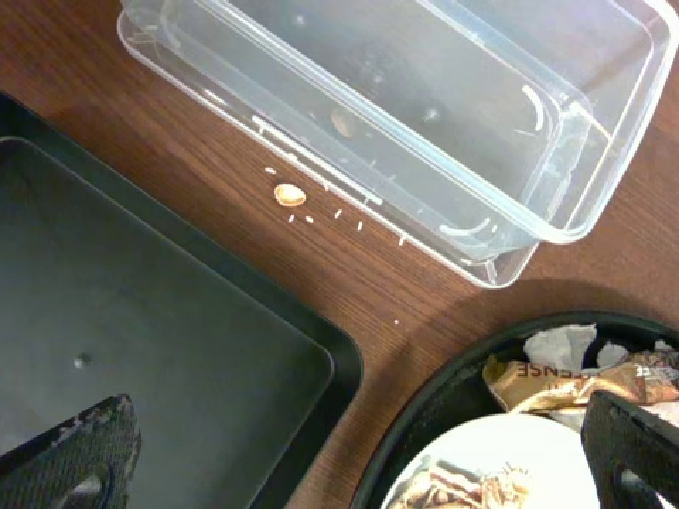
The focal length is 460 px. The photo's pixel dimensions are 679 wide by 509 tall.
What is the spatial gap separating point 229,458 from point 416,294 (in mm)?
154

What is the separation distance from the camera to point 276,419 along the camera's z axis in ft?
0.911

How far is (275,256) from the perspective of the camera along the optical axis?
30.2cm

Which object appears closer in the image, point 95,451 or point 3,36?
point 95,451

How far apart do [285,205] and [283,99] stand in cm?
7.2

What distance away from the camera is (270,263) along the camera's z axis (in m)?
0.300

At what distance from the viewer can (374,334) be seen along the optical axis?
30.1cm

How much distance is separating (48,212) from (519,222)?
0.885 ft

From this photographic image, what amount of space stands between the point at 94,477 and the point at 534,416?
0.259 meters

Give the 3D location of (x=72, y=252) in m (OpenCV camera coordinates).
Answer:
(-0.157, -0.001, 0.280)

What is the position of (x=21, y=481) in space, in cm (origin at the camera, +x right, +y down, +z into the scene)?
(-4.5, 3.2, 6.7)

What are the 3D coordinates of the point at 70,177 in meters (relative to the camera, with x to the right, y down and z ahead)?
(-0.164, -0.047, 0.289)

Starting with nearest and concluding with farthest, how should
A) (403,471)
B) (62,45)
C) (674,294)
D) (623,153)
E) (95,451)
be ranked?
(95,451), (623,153), (403,471), (62,45), (674,294)

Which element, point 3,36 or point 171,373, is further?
point 3,36

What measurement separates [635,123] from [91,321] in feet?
1.088

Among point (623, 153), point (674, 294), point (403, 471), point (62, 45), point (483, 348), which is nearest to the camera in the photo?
point (623, 153)

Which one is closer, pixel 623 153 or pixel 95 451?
pixel 95 451

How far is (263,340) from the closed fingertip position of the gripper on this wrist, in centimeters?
19.9

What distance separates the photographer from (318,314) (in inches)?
10.77

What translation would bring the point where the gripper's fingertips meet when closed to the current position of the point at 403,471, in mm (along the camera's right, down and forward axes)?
(33, 92, 169)

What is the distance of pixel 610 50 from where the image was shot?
0.313m

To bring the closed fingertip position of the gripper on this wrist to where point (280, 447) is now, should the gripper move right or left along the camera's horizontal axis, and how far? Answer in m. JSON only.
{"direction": "left", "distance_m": 0.039}

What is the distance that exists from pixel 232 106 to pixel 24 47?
0.136 metres

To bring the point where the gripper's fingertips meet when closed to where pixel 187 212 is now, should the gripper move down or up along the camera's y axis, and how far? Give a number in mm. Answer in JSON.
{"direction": "up", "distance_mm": 61}

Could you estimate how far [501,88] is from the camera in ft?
1.186

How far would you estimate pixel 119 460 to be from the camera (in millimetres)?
90

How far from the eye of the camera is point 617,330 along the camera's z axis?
0.311m
